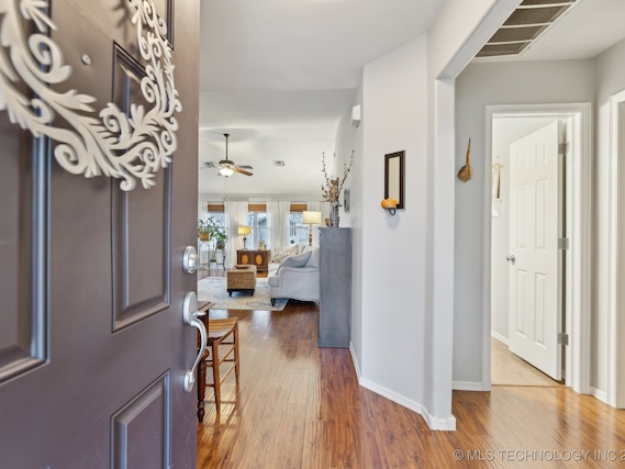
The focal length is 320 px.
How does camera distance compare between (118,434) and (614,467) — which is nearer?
(118,434)

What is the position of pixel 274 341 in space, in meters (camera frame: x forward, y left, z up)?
(3.35, 0.41, -1.14)

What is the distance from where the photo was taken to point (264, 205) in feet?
30.5

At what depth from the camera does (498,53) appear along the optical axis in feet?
7.55

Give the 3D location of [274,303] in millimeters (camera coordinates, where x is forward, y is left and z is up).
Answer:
(4844, 601, -1068)

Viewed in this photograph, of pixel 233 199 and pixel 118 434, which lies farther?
pixel 233 199

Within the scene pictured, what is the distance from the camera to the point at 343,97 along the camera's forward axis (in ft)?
11.3

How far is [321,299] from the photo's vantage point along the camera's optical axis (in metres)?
3.17

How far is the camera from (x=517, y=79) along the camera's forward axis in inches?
95.1

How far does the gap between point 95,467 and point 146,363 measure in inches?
7.3

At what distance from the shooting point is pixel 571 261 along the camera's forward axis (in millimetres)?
2423

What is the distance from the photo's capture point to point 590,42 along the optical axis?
2212mm

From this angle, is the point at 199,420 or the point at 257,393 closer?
the point at 199,420

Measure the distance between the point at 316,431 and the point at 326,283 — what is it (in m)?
1.47

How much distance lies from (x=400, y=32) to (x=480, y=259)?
1.68 m

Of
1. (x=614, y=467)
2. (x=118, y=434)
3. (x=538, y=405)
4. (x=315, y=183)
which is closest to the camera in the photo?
(x=118, y=434)

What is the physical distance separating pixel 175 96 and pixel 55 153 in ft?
1.27

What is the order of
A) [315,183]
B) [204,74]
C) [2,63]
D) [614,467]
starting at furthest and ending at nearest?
1. [315,183]
2. [204,74]
3. [614,467]
4. [2,63]

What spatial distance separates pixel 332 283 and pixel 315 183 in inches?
226

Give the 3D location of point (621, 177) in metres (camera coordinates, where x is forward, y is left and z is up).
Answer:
(2.21, -2.08, 0.39)

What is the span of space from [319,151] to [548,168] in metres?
4.76

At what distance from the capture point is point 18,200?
392 millimetres

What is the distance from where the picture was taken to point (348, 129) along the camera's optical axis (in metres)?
3.59
